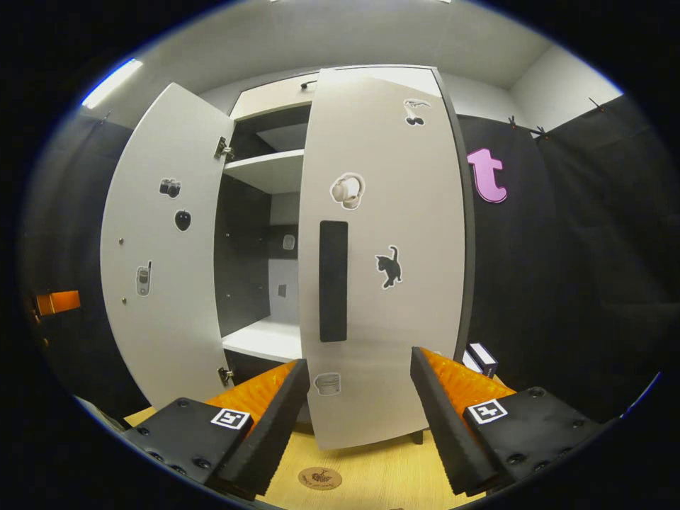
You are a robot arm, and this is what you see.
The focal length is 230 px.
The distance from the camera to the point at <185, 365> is 0.313 m.
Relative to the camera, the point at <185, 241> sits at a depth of 0.354 m.
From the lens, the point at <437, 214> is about 0.351 m away.
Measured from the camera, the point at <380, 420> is 0.368 m away.
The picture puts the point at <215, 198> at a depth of 0.428 m.
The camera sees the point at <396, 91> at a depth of 0.359 m.
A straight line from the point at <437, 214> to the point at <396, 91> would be 0.332 m long.
